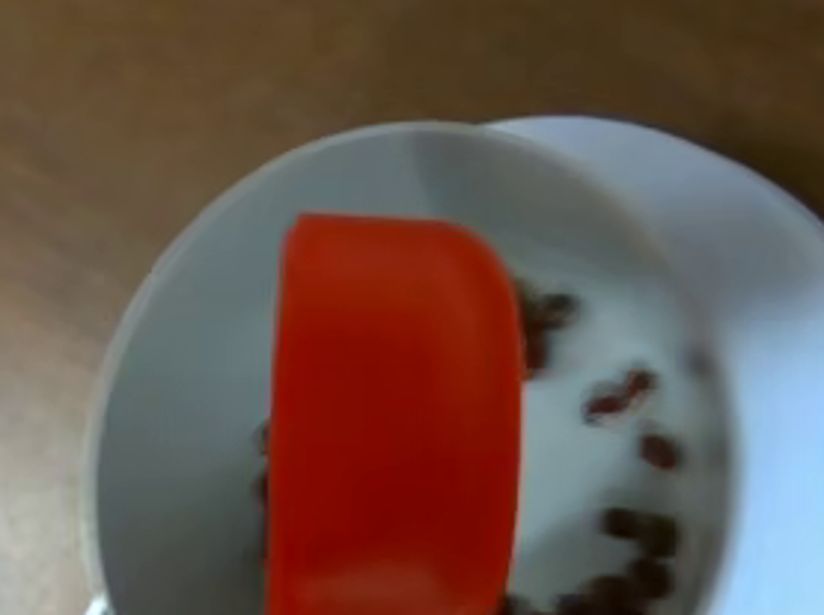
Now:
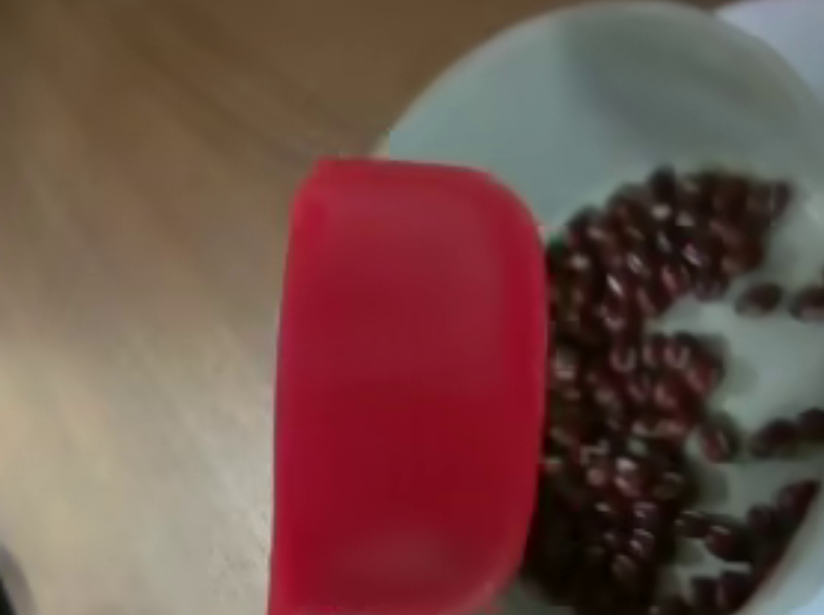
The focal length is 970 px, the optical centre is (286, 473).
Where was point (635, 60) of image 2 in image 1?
[466, 177]
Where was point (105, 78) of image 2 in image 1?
out of view
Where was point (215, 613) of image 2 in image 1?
out of view
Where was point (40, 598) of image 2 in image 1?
out of view
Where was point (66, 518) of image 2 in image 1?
out of view
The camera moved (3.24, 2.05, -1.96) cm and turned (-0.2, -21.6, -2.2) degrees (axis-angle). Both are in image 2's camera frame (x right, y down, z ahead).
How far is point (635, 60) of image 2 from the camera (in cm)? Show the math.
In image 1: (466, 177)
Lens distortion: small
Corrected for the turn = (466, 177) rotated by (0.2, 21.6, 2.2) degrees = (910, 141)
Parallax in x = 910 − 635 = 275 px
Pixels from centre = 910 − 286 = 624 px
Depth = (focal length × move right − pixels from centre × move ahead) / parallax = (970 × 3.24 − 624 × (-1.96)) / 275 = (3142.8 − (-1223.04)) / 275 = 4365.84 / 275 = 15.9 cm
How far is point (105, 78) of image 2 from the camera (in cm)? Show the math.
In image 1: out of view, so can't triangulate
Depth by eye ≈ 53.4 cm
